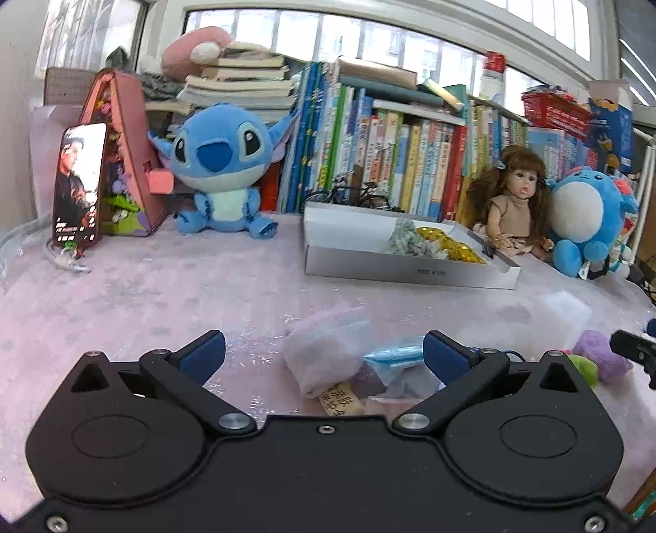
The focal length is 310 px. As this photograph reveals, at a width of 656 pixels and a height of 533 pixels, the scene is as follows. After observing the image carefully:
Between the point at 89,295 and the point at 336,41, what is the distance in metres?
0.84

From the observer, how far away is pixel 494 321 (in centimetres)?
29.5

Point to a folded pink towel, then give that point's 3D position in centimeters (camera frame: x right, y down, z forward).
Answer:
(323, 357), at (-0.1, 5.9, 17.6)

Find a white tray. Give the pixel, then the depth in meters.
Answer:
(410, 268), 0.347 meters

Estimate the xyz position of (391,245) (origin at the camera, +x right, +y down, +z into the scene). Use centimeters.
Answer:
(8.2, -1.6, 38.0)

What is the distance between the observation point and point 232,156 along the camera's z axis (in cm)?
36.3

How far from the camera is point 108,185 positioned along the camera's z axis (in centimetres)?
35.1

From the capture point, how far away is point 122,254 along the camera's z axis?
1.046ft

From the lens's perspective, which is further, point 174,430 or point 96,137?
point 96,137

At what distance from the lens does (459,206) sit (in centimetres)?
60.2

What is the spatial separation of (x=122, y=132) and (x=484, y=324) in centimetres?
50.3

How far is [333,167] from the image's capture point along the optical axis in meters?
0.56

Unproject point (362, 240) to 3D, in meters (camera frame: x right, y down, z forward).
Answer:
(0.057, -0.028, 0.476)

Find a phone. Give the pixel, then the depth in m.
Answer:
[77,184], 0.294 m

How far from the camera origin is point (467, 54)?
2.356ft

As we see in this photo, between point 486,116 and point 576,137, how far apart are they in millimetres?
319

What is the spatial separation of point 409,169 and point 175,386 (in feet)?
2.04

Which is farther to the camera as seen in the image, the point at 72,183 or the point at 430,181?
the point at 430,181

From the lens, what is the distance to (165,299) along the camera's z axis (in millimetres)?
255

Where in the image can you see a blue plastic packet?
(395, 357)

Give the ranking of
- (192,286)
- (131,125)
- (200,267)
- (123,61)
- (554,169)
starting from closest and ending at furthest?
(192,286) < (200,267) < (131,125) < (123,61) < (554,169)
